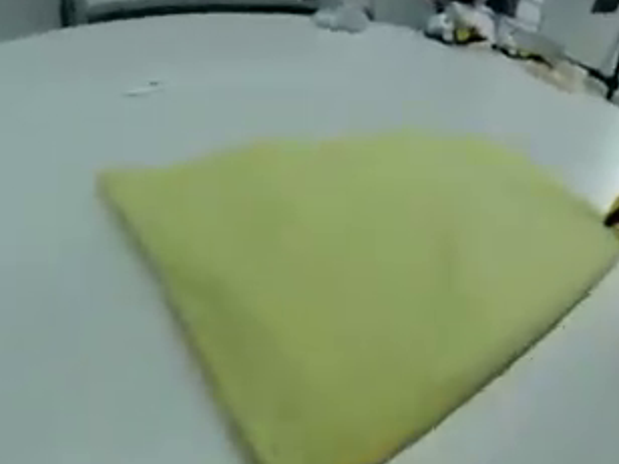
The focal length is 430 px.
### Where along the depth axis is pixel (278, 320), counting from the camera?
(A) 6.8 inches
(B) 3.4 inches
A

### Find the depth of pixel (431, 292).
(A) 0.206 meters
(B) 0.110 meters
A

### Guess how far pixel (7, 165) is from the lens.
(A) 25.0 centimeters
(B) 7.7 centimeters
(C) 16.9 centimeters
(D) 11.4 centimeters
A

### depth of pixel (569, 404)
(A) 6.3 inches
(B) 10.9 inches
A

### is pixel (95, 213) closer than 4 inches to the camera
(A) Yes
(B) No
B

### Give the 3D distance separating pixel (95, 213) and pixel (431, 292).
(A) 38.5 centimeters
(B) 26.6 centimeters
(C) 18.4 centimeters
C

